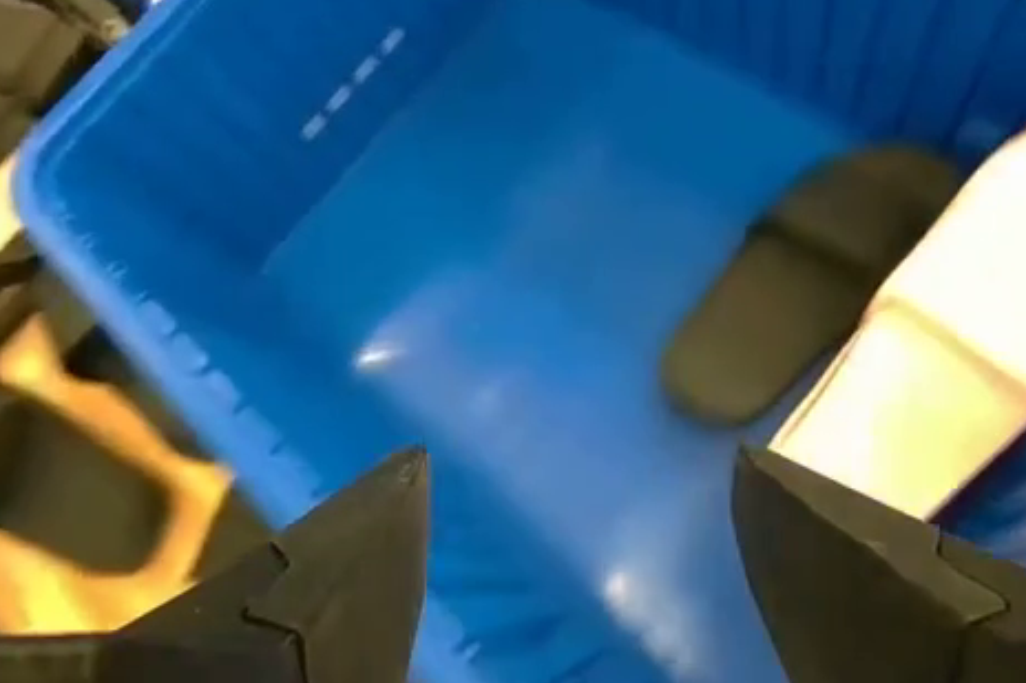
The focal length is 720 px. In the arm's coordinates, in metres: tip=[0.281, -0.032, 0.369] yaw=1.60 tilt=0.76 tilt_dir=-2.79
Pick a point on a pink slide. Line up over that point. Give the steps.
Pink slide: pixel (1011, 299)
Where the gripper would land: (720, 578)
Error right in the image ~ 0.152 m
Error up in the image ~ 0.120 m
Image right, in the arm's axes = (cos(yaw), sin(yaw)) = (cos(1.60), sin(1.60)) = (-0.029, 1.000)
Image up, in the arm's axes = (-sin(yaw), cos(yaw)) = (-1.000, -0.029)
Move = error right * image right + error up * image up = 0.152 * (-0.029, 1.000) + 0.120 * (-1.000, -0.029) = (-0.124, 0.149) m
Target = tip + move = (0.281, -0.032) + (-0.124, 0.149) = (0.157, 0.117) m
Length of the move = sqrt((-0.124)**2 + 0.149**2) = 0.194 m
Lined up before moving (within 0.02 m)? 0.194 >= 0.02, so no
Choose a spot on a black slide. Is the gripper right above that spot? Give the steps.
Black slide: pixel (850, 219)
Where the gripper would land: (720, 578)
Error right in the image ~ 0.101 m
Error up in the image ~ 0.218 m
Image right, in the arm's axes = (cos(yaw), sin(yaw)) = (cos(1.60), sin(1.60)) = (-0.029, 1.000)
Image up, in the arm's axes = (-sin(yaw), cos(yaw)) = (-1.000, -0.029)
Move = error right * image right + error up * image up = 0.101 * (-0.029, 1.000) + 0.218 * (-1.000, -0.029) = (-0.221, 0.095) m
Target = tip + move = (0.281, -0.032) + (-0.221, 0.095) = (0.060, 0.063) m
Length of the move = sqrt((-0.221)**2 + 0.095**2) = 0.241 m
Lined up (within 0.02 m)? 0.241 >= 0.02, so no
